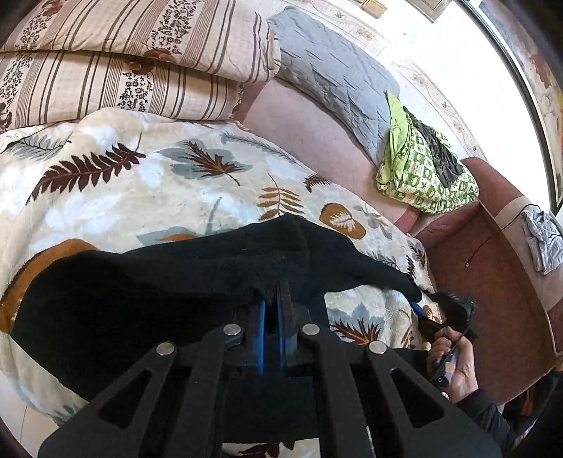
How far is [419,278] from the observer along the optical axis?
1.740ft

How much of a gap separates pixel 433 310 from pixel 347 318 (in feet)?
1.345

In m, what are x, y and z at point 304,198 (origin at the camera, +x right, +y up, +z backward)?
(0.071, 0.065, -0.442)

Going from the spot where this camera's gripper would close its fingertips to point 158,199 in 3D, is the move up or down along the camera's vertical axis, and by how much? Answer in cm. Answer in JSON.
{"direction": "up", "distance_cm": 7.3}

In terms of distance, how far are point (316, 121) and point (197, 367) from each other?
0.655 metres

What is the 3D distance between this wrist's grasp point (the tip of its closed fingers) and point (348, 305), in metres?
0.225

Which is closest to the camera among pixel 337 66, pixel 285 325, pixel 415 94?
pixel 285 325

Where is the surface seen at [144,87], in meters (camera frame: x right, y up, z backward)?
(-0.217, 0.246, -0.268)

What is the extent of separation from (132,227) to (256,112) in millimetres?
521

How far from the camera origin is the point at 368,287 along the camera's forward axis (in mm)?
362

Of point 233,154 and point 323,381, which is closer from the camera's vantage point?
point 323,381

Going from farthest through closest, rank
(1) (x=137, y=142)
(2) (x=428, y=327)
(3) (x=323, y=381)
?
(2) (x=428, y=327), (1) (x=137, y=142), (3) (x=323, y=381)

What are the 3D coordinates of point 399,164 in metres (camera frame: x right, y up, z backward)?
(0.381, 0.193, -0.537)

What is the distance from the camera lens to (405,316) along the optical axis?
0.318 metres

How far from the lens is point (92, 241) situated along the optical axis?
6.22 inches

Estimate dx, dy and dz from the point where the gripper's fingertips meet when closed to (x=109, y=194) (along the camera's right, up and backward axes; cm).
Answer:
(-18.6, 7.6, -6.9)

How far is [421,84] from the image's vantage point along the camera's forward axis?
0.591 meters

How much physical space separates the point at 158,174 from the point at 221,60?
225 mm

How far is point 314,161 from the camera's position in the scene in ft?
2.054

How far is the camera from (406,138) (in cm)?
52.4

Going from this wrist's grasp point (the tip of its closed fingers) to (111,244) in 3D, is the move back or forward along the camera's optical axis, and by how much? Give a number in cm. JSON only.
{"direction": "forward", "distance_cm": 4.0}

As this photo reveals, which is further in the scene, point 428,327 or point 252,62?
point 428,327

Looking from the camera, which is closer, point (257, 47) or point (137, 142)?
point (137, 142)

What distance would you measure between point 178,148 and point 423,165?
65.2 centimetres

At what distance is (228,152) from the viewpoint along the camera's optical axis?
1.304 feet

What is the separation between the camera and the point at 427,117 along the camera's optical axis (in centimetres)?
66.3

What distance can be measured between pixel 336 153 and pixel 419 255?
0.465 meters
